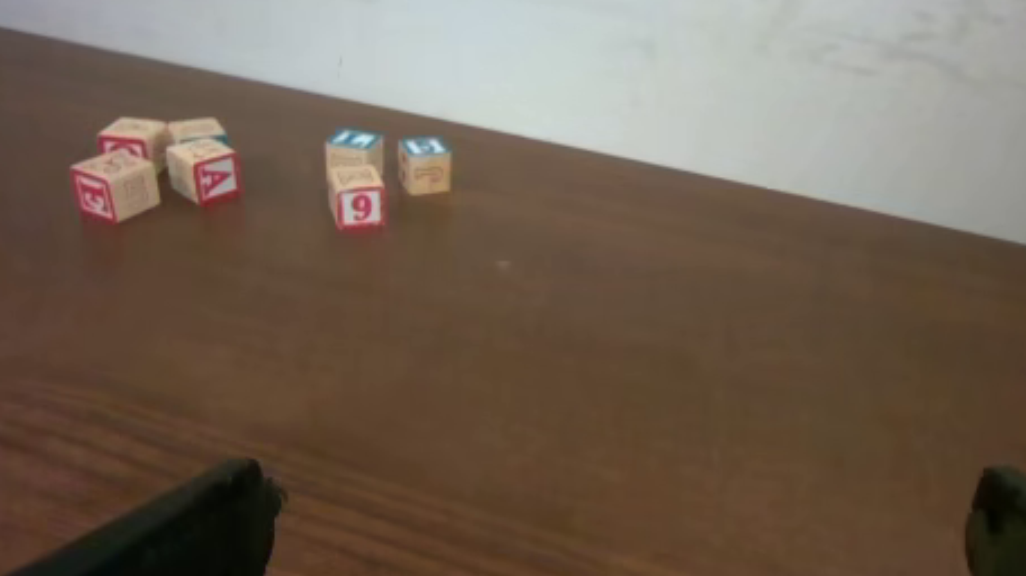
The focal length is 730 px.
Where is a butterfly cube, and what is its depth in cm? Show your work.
Position in the image: (205, 169)
Endpoints: (198, 139), (211, 203)
Size in the image = sqrt((211 - 198)^2 + (203 - 139)^2) = 65 px
Real size: about 4.1 cm
Depth = focal length * real size / size in the image = 730 * 4.1 / 65 = 46.0 cm
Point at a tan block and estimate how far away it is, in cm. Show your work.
Position in the image: (115, 178)
Endpoints: (106, 153), (125, 220)
Size in the image = sqrt((125 - 106)^2 + (220 - 153)^2) = 70 px
Real size: about 4.1 cm
Depth = focal length * real size / size in the image = 730 * 4.1 / 70 = 42.8 cm
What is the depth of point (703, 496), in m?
0.322
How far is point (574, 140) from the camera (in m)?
0.641
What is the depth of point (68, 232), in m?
0.418
